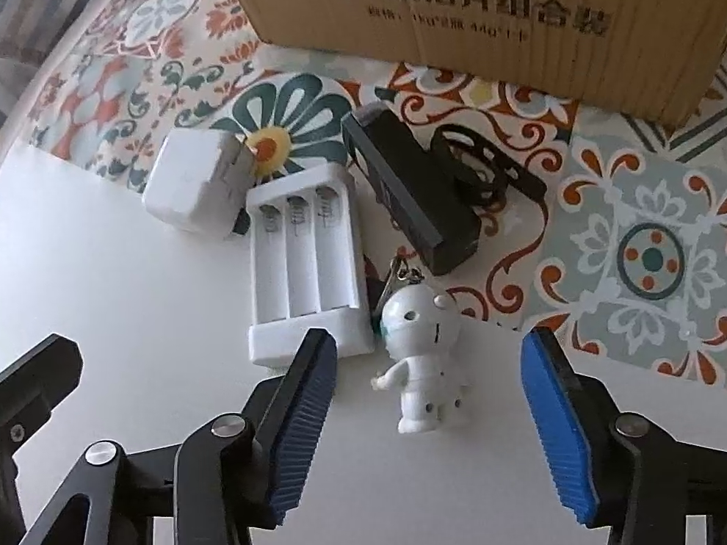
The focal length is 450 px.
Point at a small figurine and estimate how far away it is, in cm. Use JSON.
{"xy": [418, 320], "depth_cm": 14.4}
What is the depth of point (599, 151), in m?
0.190
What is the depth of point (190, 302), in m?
0.187
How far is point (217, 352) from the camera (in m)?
0.176
